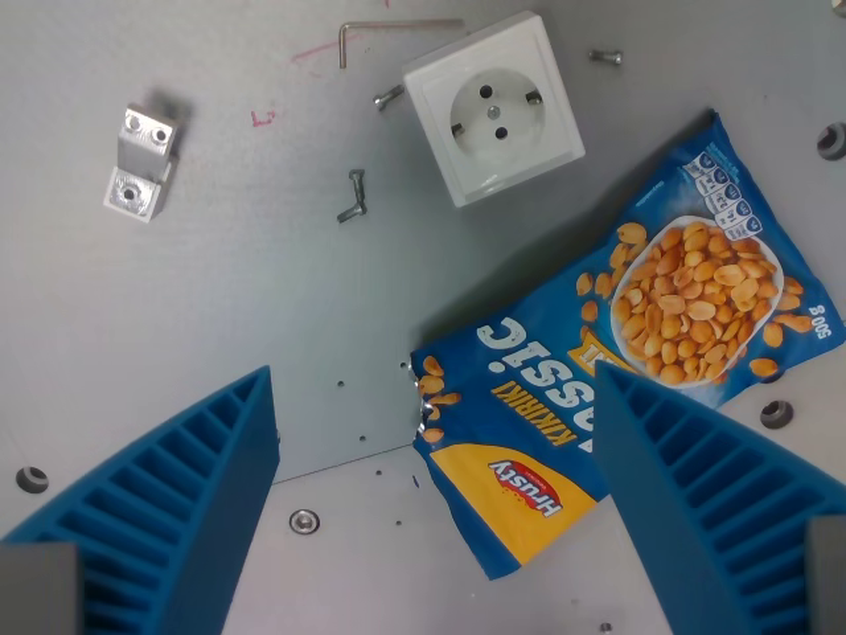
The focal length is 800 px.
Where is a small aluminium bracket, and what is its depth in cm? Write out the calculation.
Position in the image: (142, 175)
Edges: (128, 215), (156, 115)
Size in pixels = √((156 − 128)² + (215 − 115)²) = 104 px
Real size ≈ 4.2 cm
Depth = focal length × real size / size in pixels = 800 × 4.2 / 104 = 32.3 cm
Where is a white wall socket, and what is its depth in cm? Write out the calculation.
Position in the image: (489, 95)
Edges: (466, 37), (526, 179)
Size in pixels = √((526 − 466)² + (179 − 37)²) = 154 px
Real size ≈ 5.5 cm
Depth = focal length × real size / size in pixels = 800 × 5.5 / 154 = 28.6 cm
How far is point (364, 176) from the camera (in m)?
0.33
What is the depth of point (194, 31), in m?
0.30
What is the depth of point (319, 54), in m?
0.31
